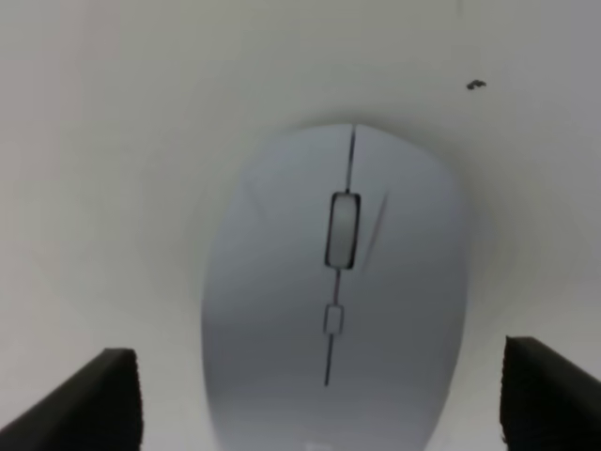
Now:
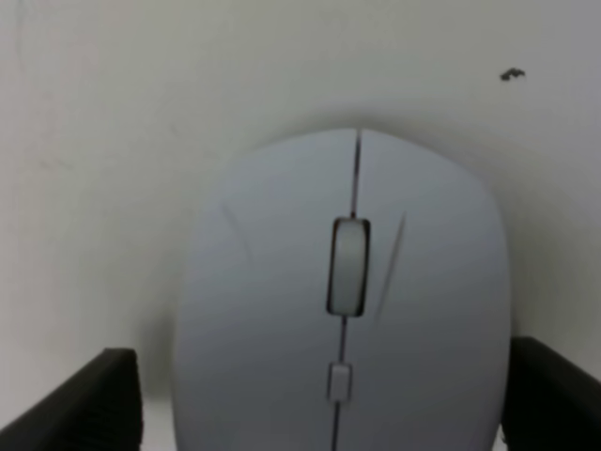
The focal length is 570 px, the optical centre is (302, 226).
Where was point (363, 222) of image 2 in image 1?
[355, 196]
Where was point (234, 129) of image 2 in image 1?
[251, 124]
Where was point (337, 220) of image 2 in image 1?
[335, 194]
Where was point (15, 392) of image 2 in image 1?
[59, 343]
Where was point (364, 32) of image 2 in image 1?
[358, 48]
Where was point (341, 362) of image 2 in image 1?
[335, 304]
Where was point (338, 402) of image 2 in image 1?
[332, 334]
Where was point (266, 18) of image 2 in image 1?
[280, 35]
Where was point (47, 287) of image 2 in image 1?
[92, 252]
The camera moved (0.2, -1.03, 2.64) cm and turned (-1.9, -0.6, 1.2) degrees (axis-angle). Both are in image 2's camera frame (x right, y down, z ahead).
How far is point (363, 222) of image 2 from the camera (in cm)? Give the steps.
In image 1: (355, 196)
Lens distortion: small
With the camera's turn undone = (355, 196) rotated by (1.9, 0.6, -1.2) degrees = (360, 176)
Shift in y = 176 − 222 = -46 px
Pixels from centre = 176 − 226 = -50 px
Depth = (focal length × move down − pixels from centre × move ahead) / shift = (570 × (-1.03) − (-50) × 2.64) / (-46) = (-587.1 − (-132)) / (-46) = -455.1 / (-46) = 9.9 cm
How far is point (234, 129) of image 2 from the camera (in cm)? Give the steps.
In image 1: (251, 124)
Lens distortion: small
With the camera's turn undone = (251, 124) rotated by (1.9, 0.6, -1.2) degrees = (254, 106)
Shift in y = 106 − 129 = -23 px
Pixels from centre = 106 − 226 = -120 px
Depth = (focal length × move down − pixels from centre × move ahead) / shift = (570 × (-1.03) − (-120) × 2.64) / (-23) = (-587.1 − (-316.8)) / (-23) = -270.3 / (-23) = 11.8 cm
